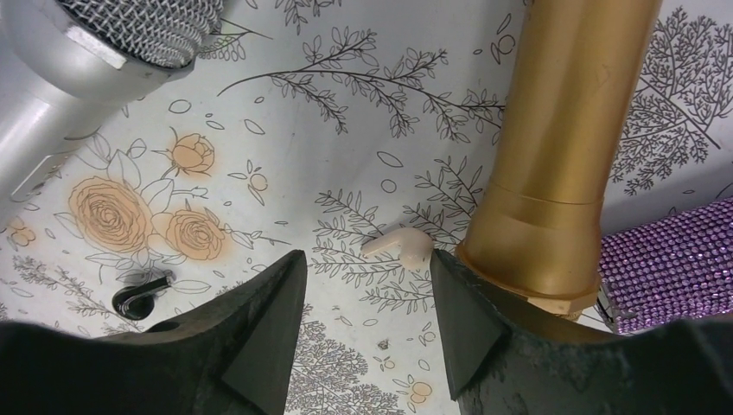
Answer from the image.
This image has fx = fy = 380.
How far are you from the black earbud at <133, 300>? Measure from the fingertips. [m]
0.124 m
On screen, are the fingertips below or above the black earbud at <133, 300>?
above
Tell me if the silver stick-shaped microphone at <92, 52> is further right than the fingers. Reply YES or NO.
NO
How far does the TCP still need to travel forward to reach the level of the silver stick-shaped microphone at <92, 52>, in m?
0.014 m
